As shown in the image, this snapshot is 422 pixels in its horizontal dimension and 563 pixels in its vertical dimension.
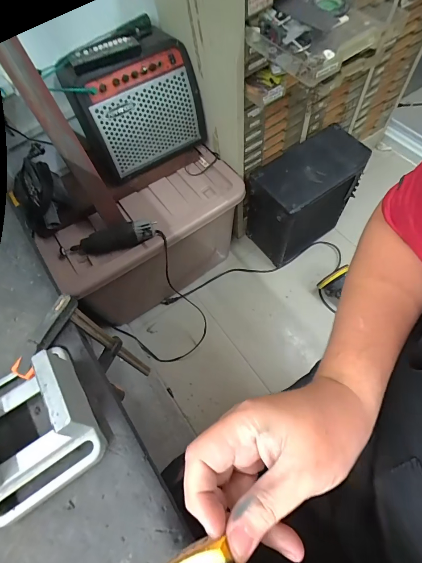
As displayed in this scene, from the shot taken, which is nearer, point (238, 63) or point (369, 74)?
point (238, 63)

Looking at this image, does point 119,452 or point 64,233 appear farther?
point 64,233

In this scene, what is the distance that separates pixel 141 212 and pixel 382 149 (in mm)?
1115

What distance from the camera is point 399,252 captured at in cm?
31.8

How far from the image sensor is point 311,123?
3.123 feet

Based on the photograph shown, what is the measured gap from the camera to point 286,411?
21.9 cm

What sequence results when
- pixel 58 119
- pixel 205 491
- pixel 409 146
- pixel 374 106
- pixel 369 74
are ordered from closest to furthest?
1. pixel 205 491
2. pixel 58 119
3. pixel 369 74
4. pixel 374 106
5. pixel 409 146

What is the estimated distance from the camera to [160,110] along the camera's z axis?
818 mm

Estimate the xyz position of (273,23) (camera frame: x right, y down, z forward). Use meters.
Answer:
(0.124, -0.512, 0.609)

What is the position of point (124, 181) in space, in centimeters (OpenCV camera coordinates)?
(-25.0, -29.1, 88.9)

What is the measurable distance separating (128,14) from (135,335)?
0.97m

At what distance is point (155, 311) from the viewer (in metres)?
1.13

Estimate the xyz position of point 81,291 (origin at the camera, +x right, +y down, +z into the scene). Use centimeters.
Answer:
(-32.8, 2.5, 77.5)

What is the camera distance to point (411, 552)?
29.1cm

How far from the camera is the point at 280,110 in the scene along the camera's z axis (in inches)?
33.08

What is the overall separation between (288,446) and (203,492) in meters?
0.06

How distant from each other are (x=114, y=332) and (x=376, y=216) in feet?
3.08

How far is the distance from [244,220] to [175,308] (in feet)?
1.38

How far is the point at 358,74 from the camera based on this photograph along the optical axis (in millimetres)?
891

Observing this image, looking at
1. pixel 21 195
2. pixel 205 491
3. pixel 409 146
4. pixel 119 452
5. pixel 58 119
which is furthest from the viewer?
pixel 409 146

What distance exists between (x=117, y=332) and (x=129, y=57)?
805mm

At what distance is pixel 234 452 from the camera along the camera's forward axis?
206 millimetres

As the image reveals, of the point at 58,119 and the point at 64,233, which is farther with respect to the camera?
the point at 64,233
